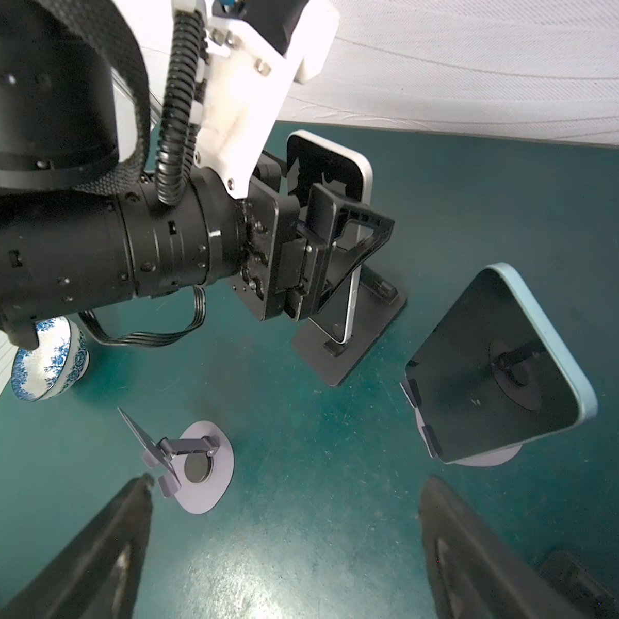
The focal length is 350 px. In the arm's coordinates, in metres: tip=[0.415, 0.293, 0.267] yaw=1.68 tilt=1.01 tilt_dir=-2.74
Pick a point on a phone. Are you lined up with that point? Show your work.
Phone: pixel (323, 162)
Going straight down, the gripper lands at: (403, 489)
Error right in the image ≈ 0.004 m
Error up in the image ≈ 0.173 m
Image right, in the arm's axes = (cos(yaw), sin(yaw)) = (cos(1.68), sin(1.68)) = (-0.109, 0.994)
Image up, in the arm's axes = (-sin(yaw), cos(yaw)) = (-0.994, -0.109)
Move = error right * image right + error up * image up = 0.004 * (-0.109, 0.994) + 0.173 * (-0.994, -0.109) = (-0.172, -0.015) m
Target = tip + move = (0.415, 0.293) + (-0.172, -0.015) = (0.243, 0.278) m
Length of the move = sqrt((-0.172)^2 + (-0.015)^2) = 0.173 m
Lined up (within 0.02 m)? 0.173 >= 0.02, so no
